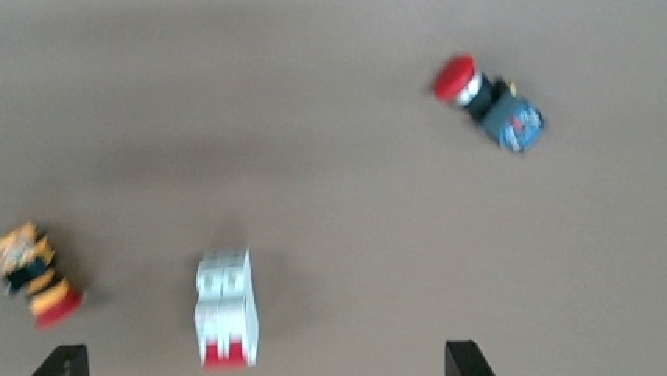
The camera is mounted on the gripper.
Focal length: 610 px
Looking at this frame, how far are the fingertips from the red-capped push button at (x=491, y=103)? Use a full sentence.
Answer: The red-capped push button at (x=491, y=103) is located 12.5 inches from the end effector's fingertips.
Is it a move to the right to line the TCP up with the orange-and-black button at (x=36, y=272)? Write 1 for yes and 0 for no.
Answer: 0
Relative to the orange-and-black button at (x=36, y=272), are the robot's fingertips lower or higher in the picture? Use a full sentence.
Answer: In the picture, the robot's fingertips appear lower than the orange-and-black button at (x=36, y=272).
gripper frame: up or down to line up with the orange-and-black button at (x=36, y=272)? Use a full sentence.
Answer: For pointing at the orange-and-black button at (x=36, y=272), the required vertical shift in the gripper's own frame is down.
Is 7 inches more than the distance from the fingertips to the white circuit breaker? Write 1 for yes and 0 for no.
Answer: 0
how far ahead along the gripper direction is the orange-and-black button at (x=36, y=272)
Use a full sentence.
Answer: Moving straight along its axis, the tool tip reaches the level of the orange-and-black button at (x=36, y=272) after 11.4 inches.
